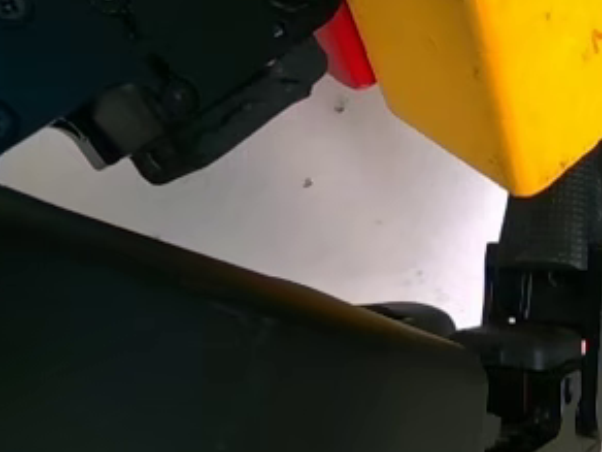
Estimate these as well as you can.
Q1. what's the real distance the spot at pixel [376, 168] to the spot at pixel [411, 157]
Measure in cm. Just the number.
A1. 1.4

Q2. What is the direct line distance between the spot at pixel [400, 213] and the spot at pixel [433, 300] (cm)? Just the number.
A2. 5.2

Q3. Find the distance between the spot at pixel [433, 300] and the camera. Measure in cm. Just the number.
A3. 31.6

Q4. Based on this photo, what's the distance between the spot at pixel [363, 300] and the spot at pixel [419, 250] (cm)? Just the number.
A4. 2.7

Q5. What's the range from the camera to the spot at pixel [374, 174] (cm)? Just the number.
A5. 26.3

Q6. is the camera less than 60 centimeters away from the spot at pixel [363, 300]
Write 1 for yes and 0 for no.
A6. 1

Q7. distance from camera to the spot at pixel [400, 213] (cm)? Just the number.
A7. 28.0

